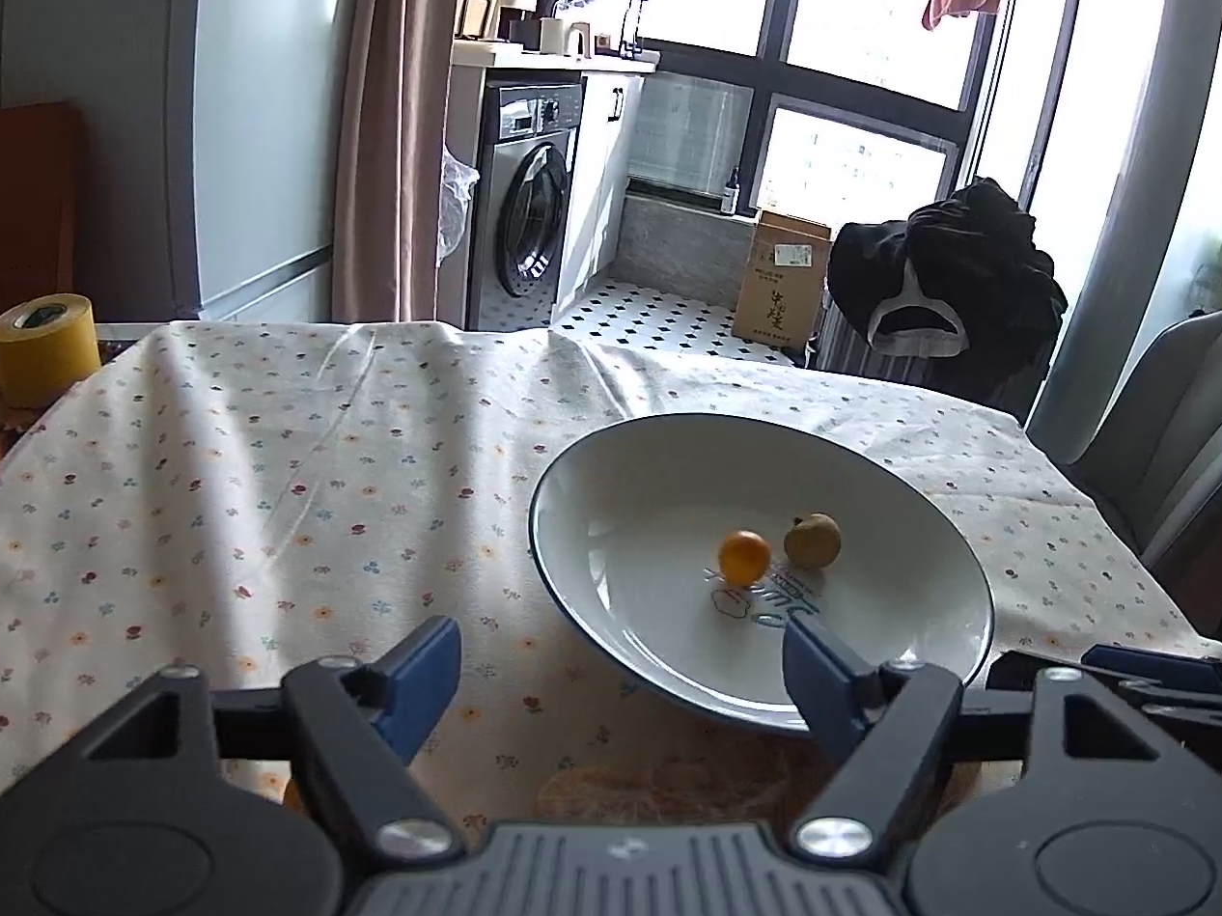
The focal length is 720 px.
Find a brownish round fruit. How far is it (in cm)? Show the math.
Location: (813, 543)
Opposite edges: (785, 553), (840, 533)
Apparent size = sqrt((840 - 785)^2 + (553 - 533)^2) = 59 px
Real size ≈ 2.8 cm
Depth = focal length * real size / apparent size = 720 * 2.8 / 59 = 34.2 cm
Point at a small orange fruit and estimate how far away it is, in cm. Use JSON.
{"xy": [742, 552], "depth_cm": 31.4}
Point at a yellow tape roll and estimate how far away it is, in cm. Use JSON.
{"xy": [45, 338], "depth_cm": 33.8}
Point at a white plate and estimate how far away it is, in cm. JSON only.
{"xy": [635, 508], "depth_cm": 34.1}
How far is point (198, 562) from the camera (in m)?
0.265
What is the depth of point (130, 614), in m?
0.243
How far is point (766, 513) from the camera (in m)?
0.365
